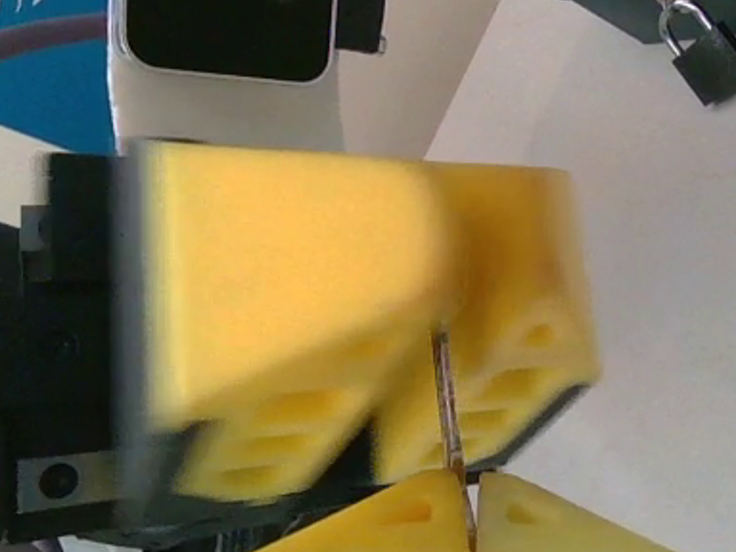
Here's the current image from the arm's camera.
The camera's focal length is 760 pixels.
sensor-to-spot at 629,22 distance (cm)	39.6
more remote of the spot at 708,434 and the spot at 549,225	spot at 708,434
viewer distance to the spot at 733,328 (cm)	29.6
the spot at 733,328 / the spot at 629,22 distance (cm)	19.1
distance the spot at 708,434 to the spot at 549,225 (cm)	24.5
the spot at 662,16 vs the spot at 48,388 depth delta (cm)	20.4
